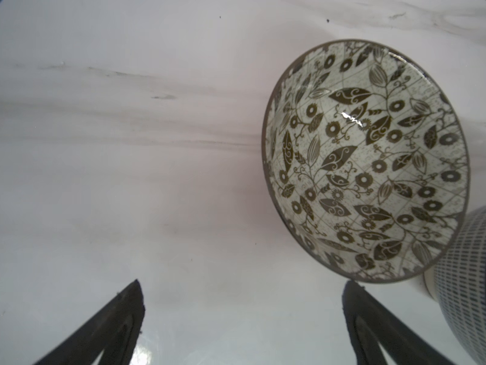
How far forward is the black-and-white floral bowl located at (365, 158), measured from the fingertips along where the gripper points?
73 mm
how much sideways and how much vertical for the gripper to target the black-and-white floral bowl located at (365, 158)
86 mm to the right, 34 mm up
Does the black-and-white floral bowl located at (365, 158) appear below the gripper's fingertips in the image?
no
